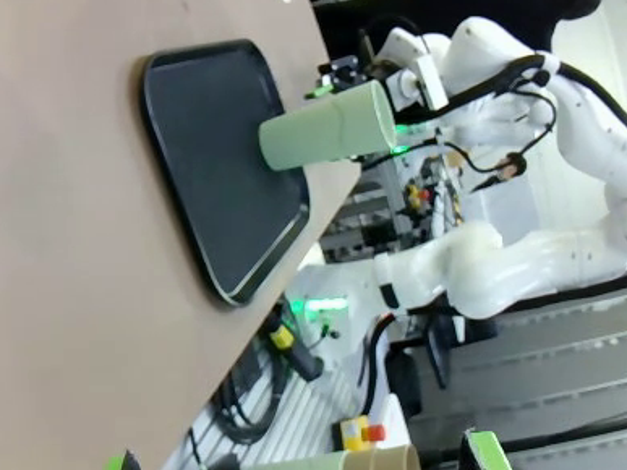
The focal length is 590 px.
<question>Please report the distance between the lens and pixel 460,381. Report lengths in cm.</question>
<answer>433.5</answer>
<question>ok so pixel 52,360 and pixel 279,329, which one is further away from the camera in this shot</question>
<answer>pixel 279,329</answer>
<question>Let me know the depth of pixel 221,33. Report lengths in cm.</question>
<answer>70.5</answer>
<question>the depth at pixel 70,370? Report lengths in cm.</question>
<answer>36.3</answer>
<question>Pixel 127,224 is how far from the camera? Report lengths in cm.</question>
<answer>45.4</answer>
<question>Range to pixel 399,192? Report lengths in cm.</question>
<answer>253.2</answer>
